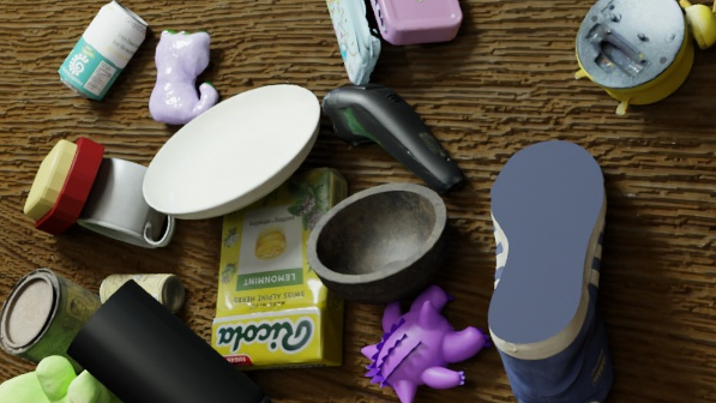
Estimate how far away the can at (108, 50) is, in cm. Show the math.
Opposite edges: (132, 11), (76, 91)
Actual size ≈ 10.5 cm
Size in the image = √((132 − 76)² + (91 − 11)²) = 98 px
Focal length ≈ 1100 px
Distance from the camera = focal length × actual size ÷ size in the image = 1100 × 10.5 ÷ 98 = 117.9 cm
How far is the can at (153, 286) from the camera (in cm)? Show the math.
Opposite edges: (100, 284), (186, 297)
Actual size ≈ 8.5 cm
Size in the image = √((186 − 100)² + (297 − 284)²) = 87 px
Distance from the camera = focal length × actual size ÷ size in the image = 1100 × 8.5 ÷ 87 = 107.5 cm
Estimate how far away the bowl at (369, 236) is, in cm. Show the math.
Opposite edges: (308, 243), (445, 243)
Actual size ≈ 11.4 cm
Size in the image = 445 − 308 = 137 px
Distance from the camera = focal length × actual size ÷ size in the image = 1100 × 11.4 ÷ 137 = 91.5 cm
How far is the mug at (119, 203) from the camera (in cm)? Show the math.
Opposite edges: (89, 193), (175, 225)
Actual size ≈ 9.0 cm
Size in the image = √((175 − 89)² + (225 − 193)²) = 92 px
Distance from the camera = focal length × actual size ÷ size in the image = 1100 × 9.0 ÷ 92 = 107.6 cm
